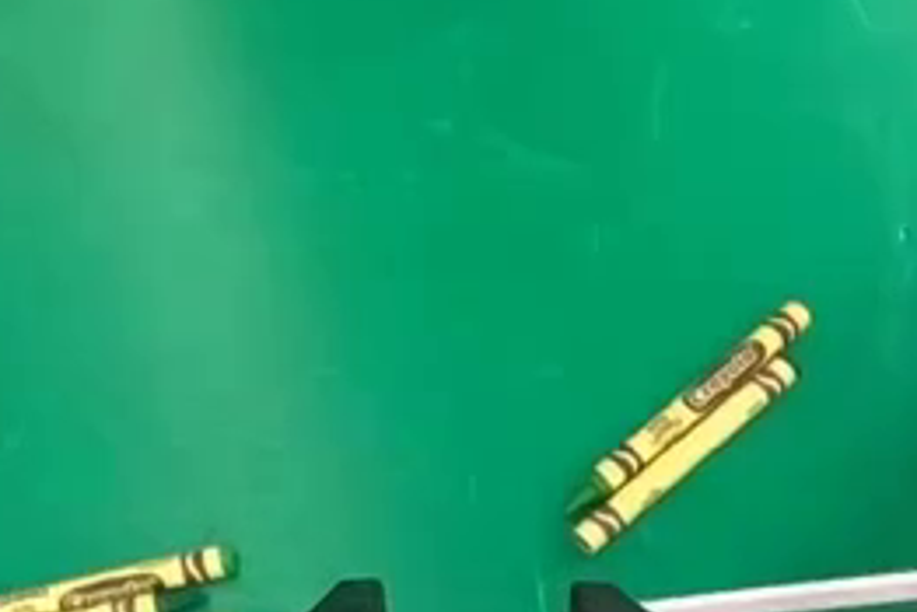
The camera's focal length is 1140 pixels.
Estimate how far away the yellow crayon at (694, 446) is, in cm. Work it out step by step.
Actual span ≈ 7.7 cm
Opposite edges: (578, 543), (788, 369)
Apparent span = √((788 − 578)² + (543 − 369)²) = 273 px
Depth = focal length × actual span ÷ apparent span = 1140 × 7.7 ÷ 273 = 32.2 cm
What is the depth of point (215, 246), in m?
0.35
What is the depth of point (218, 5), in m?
0.39
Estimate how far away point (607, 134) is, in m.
0.35
